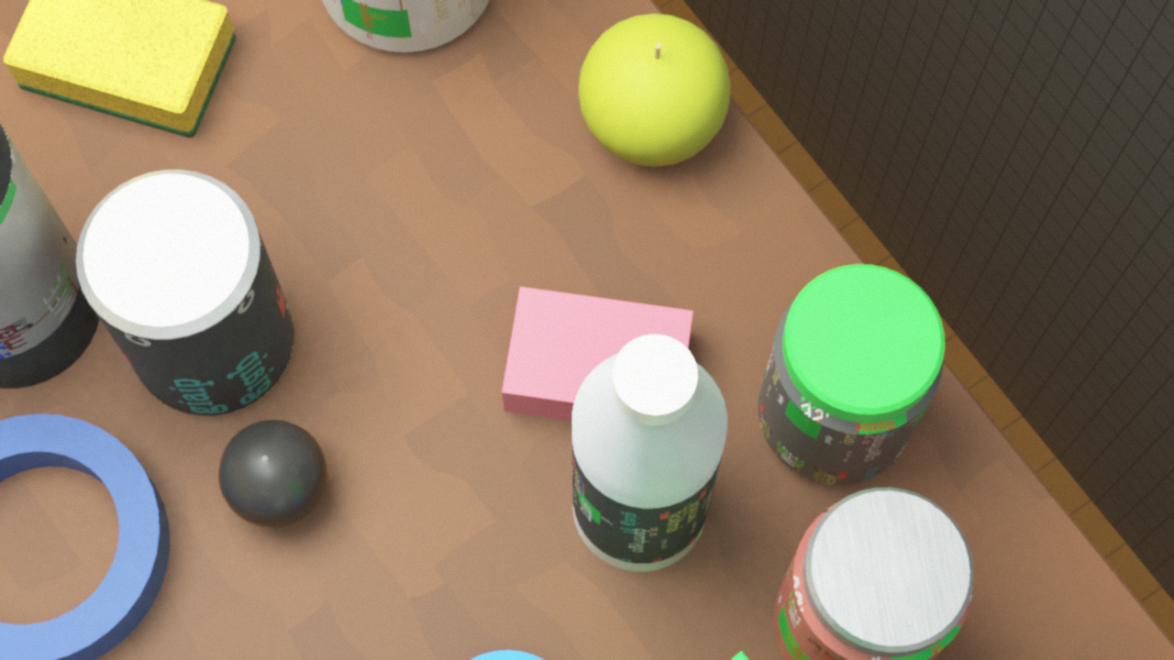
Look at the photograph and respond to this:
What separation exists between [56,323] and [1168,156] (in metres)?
0.767

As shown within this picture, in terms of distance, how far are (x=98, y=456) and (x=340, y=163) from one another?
0.180 meters

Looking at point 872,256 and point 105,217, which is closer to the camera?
point 105,217

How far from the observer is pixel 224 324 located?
2.566 feet

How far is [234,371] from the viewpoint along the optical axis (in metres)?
0.828

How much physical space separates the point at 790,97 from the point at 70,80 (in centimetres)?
101.2

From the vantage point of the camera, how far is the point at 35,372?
2.838 ft

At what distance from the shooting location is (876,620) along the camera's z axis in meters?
0.735

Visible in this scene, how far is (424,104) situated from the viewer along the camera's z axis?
0.927 metres

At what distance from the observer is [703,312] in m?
0.891

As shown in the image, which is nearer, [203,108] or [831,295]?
[831,295]

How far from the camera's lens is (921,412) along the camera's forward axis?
79.2cm

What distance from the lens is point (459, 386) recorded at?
0.878m

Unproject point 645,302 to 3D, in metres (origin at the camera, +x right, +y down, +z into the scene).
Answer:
(0.027, -0.012, 0.893)

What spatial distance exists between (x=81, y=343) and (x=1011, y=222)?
34.92 inches

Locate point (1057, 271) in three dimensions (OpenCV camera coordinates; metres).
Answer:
(0.370, -0.046, 1.530)

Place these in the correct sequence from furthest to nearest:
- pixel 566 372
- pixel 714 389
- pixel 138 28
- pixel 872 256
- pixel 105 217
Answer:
pixel 872 256 → pixel 138 28 → pixel 566 372 → pixel 105 217 → pixel 714 389

